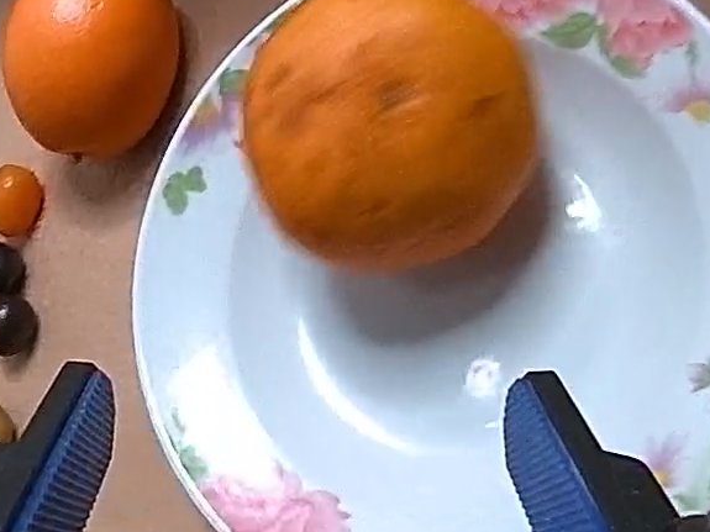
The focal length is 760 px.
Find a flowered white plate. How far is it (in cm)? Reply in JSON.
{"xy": [329, 412], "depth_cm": 20.7}
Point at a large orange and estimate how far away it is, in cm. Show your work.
Location: (390, 124)
Endpoints: (242, 143), (532, 101)
Apparent size = sqrt((532 - 242)**2 + (143 - 101)**2) = 293 px
True size ~ 7.0 cm
Distance = focal length * true size / apparent size = 760 * 7.0 / 293 = 18.2 cm
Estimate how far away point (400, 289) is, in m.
0.210
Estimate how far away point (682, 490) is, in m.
0.140
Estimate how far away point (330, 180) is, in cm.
17.0
